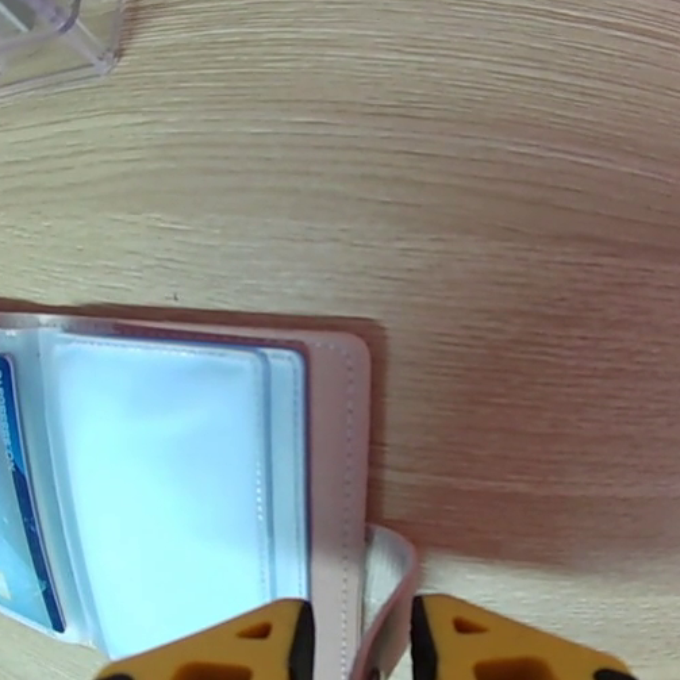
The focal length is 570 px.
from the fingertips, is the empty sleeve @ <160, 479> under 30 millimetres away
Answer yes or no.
no
